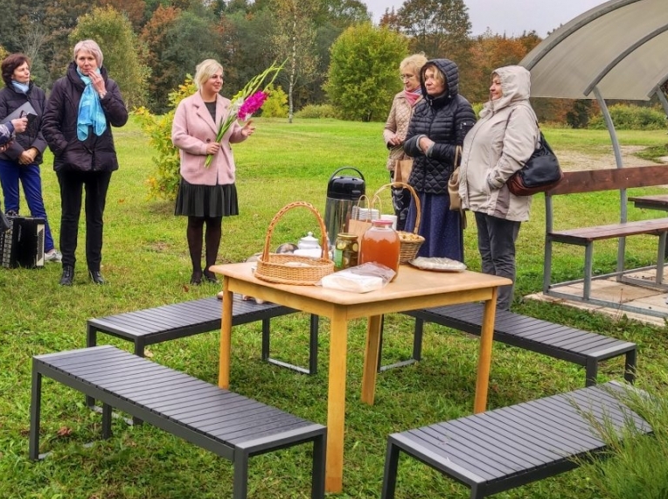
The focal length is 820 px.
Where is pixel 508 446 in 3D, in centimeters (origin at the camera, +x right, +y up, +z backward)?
(63, -72, -318)

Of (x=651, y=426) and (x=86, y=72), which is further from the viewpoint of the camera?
(x=86, y=72)

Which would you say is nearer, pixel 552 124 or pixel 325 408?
pixel 325 408

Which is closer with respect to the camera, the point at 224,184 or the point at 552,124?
the point at 224,184

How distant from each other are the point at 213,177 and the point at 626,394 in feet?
15.9

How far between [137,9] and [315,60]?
1884cm

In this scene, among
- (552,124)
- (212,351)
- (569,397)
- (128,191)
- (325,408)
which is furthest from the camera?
(552,124)

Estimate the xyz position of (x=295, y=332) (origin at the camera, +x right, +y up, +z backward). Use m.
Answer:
(-0.29, -0.60, -6.06)

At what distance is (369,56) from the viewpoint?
43120 millimetres

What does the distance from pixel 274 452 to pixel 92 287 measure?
3.40 m

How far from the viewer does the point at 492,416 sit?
350 centimetres

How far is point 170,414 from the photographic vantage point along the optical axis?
320cm

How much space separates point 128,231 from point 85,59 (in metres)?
3.27

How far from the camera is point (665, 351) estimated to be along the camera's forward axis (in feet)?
20.0

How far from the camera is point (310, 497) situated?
11.5 ft

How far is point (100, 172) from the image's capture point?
6.86m

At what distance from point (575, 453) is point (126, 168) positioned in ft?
46.6

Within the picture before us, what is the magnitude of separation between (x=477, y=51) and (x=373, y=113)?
1538 cm

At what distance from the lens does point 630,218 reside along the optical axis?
1262cm

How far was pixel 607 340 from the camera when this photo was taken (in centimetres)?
465

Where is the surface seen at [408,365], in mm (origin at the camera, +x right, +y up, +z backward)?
(474, -751, -5533)

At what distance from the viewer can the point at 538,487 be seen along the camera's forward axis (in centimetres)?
388

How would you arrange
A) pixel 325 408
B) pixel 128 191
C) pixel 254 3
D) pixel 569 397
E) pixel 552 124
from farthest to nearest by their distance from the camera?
pixel 254 3 > pixel 552 124 > pixel 128 191 > pixel 325 408 > pixel 569 397
